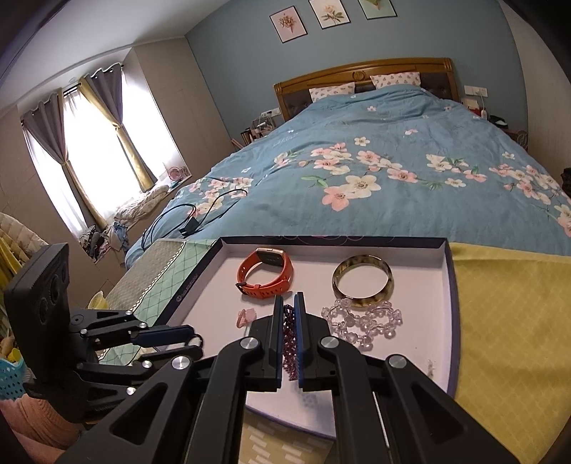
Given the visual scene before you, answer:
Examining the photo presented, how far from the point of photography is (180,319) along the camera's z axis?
0.250m

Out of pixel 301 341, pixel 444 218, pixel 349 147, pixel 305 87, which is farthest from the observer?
pixel 305 87

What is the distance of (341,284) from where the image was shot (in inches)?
8.62

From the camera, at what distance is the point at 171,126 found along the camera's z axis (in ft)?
6.311

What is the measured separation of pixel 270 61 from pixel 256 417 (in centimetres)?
263.8

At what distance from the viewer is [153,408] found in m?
0.046

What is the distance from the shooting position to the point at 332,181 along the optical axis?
1.669 feet

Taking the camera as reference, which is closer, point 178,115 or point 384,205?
point 384,205

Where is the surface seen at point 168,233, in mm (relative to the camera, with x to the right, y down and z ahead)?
(-453, -51, 755)

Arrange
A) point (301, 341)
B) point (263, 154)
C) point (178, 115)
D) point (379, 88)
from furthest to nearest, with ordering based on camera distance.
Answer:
1. point (178, 115)
2. point (379, 88)
3. point (263, 154)
4. point (301, 341)

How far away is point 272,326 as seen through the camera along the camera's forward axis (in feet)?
0.299

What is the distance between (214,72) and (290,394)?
121.74 inches

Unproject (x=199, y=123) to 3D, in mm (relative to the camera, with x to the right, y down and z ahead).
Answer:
(-1068, -1510, 2221)

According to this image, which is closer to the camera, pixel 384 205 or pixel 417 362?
pixel 417 362

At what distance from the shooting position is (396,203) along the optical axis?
15.61 inches

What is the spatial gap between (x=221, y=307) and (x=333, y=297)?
0.134 metres

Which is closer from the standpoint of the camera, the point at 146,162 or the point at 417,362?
the point at 417,362

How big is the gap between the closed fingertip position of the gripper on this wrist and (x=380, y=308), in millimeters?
97

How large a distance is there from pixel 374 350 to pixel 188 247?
1.195ft

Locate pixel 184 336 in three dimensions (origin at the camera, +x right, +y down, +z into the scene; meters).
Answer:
(-0.092, 0.080, 0.171)

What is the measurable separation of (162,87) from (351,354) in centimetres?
282.7

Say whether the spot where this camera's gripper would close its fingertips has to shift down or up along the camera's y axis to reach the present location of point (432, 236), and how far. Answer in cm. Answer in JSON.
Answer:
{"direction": "up", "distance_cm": 5.6}

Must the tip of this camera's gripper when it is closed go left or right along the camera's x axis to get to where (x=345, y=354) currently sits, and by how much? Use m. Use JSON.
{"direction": "right", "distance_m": 0.020}

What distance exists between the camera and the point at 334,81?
156.4 centimetres

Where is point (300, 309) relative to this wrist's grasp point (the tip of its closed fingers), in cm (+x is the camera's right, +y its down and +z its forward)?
(0.6, -0.6, -2.6)

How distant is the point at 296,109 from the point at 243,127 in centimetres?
87.0

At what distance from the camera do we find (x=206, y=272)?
294 mm
